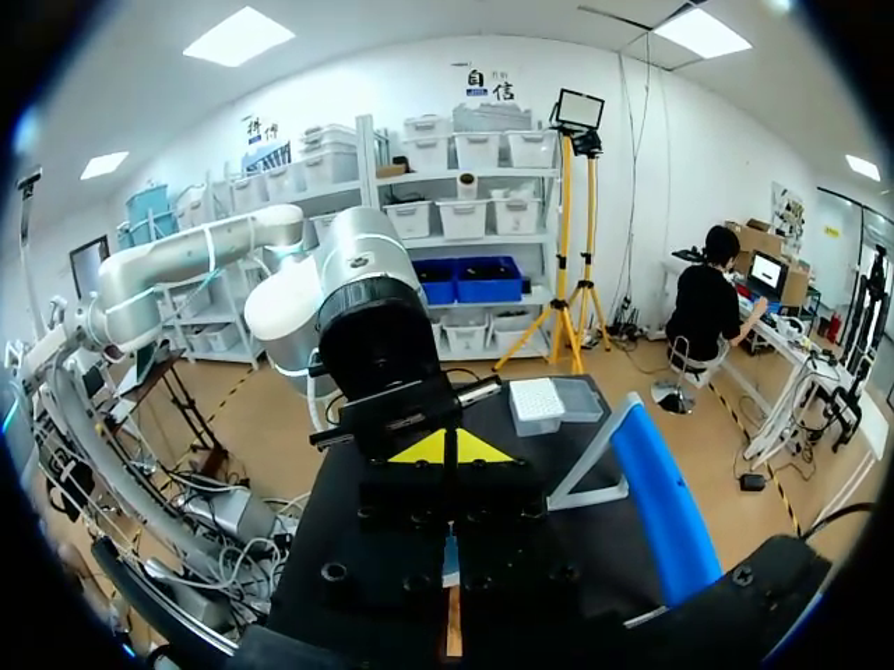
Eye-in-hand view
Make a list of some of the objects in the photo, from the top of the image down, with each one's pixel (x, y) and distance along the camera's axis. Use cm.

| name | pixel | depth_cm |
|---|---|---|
| white storage bin | [429, 126] | 151.6 |
| white storage bin | [527, 148] | 146.5 |
| white storage bin | [475, 151] | 152.8 |
| white storage bin | [430, 154] | 158.8 |
| white storage bin | [326, 168] | 155.3 |
| white storage bin | [284, 183] | 161.3 |
| white storage bin | [249, 193] | 160.1 |
| white storage bin | [513, 215] | 165.2 |
| white storage bin | [467, 218] | 161.0 |
| white storage bin | [409, 219] | 172.8 |
| white metal shelf | [430, 242] | 178.0 |
| blue storage bin | [437, 277] | 213.5 |
| blue storage bin | [479, 279] | 200.0 |
| yellow tripod | [587, 293] | 190.0 |
| yellow tripod | [563, 324] | 177.1 |
| white storage bin | [467, 331] | 202.2 |
| white storage bin | [221, 338] | 225.4 |

